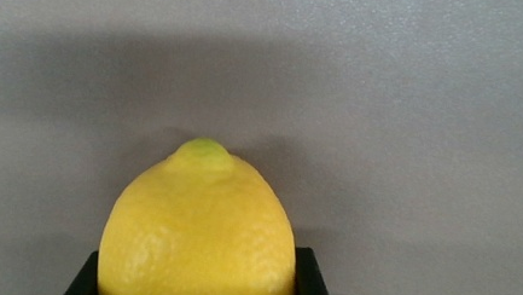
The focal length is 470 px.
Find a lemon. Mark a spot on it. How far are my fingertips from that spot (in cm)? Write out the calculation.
Where the fingertips would meet: at (201, 270), depth ≈ 16.4 cm
Lemon: at (196, 258), depth ≈ 11.7 cm
Forward = object depth - fingertip depth = 11.7 - 16.4 = -4.7 cm
Right of the fingertips ≈ 0.2 cm
Down from the fingertips ≈ -2.0 cm
Distance = √(forward² + right² + down²) = √((-4.7)² + 0.2² + (-2.0)²) = 5.1 cm
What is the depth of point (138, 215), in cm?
12.6
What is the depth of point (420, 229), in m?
0.17
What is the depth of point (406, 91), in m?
0.16
